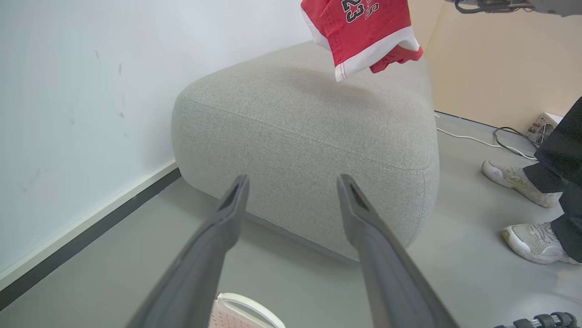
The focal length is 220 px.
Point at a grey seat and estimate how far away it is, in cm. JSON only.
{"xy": [309, 123], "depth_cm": 38.0}
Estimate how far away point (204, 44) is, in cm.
60.0
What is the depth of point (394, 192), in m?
0.349
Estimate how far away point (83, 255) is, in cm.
46.4
